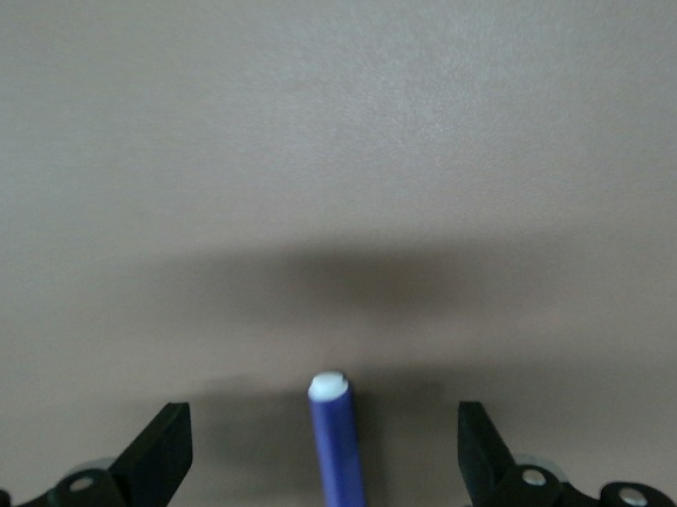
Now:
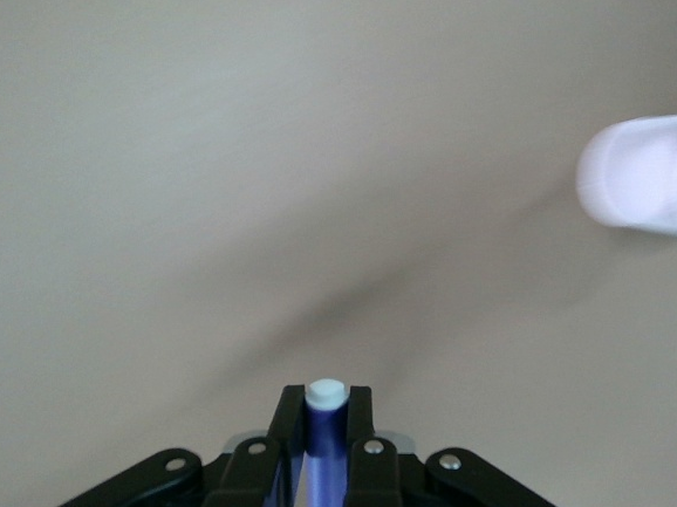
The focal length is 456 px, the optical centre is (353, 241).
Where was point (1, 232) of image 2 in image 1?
out of view
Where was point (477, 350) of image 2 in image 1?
out of view
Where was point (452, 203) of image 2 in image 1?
out of view
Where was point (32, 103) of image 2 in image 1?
out of view
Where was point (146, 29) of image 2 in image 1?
out of view
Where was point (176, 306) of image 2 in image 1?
out of view
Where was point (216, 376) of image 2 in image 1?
out of view
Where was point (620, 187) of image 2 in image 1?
out of view
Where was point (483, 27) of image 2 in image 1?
out of view
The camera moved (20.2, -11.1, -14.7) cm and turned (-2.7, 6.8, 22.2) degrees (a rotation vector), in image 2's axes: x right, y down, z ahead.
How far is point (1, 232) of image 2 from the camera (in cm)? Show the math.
In image 1: out of view, so can't triangulate
Depth ≈ 28.8 cm
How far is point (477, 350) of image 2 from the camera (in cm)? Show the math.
In image 1: out of view, so can't triangulate
Depth ≈ 35.2 cm
